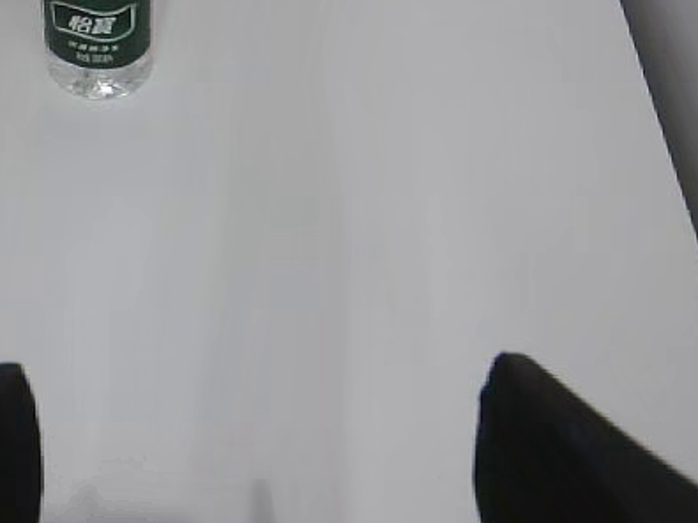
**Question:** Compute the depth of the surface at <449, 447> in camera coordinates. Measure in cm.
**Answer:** About 37.5 centimetres.

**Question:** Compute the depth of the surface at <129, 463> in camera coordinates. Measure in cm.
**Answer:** About 34.6 centimetres.

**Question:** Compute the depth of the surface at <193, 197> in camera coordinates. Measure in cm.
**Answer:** About 43.0 centimetres.

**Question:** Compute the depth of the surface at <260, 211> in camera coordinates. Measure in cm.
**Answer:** About 43.2 centimetres.

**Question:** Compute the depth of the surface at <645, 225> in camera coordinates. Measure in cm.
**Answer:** About 46.8 centimetres.

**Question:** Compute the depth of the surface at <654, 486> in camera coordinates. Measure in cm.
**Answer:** About 8.9 centimetres.

